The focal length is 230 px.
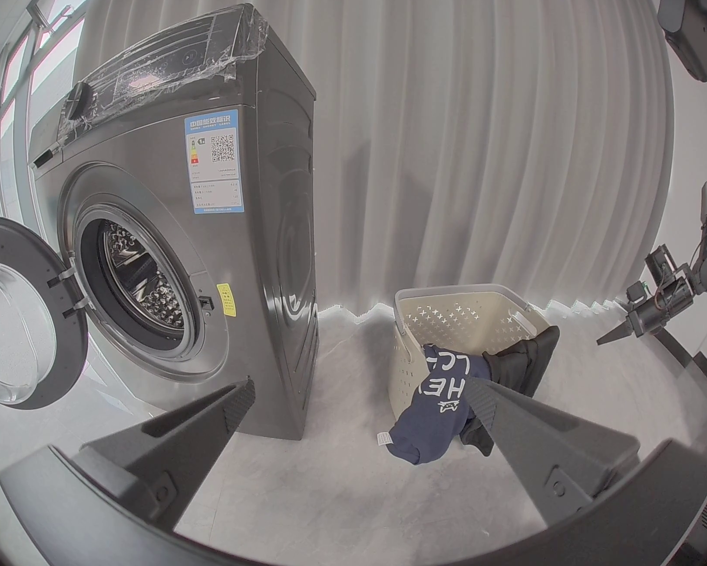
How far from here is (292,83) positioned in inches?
11.34

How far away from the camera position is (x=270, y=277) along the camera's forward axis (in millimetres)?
312

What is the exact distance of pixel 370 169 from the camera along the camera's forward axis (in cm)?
69.2

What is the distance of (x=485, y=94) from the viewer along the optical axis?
1.835 ft

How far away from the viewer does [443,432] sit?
38.0 cm

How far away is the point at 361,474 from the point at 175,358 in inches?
20.67

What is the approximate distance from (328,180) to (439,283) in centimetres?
64.6

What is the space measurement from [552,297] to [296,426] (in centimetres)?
138.1

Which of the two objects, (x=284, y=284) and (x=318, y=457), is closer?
(x=284, y=284)

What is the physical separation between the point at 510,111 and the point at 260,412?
4.016 feet

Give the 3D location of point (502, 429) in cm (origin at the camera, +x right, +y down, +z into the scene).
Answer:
(5.8, 5.8, 7.0)

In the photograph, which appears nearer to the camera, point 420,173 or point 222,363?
point 222,363

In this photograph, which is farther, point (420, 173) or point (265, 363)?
point (420, 173)

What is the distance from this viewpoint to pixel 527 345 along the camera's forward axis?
1.357 feet

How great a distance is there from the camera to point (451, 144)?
2.120ft

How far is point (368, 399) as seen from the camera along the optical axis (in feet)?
2.281

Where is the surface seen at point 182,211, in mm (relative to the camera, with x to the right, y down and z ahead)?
(-215, -86, 232)
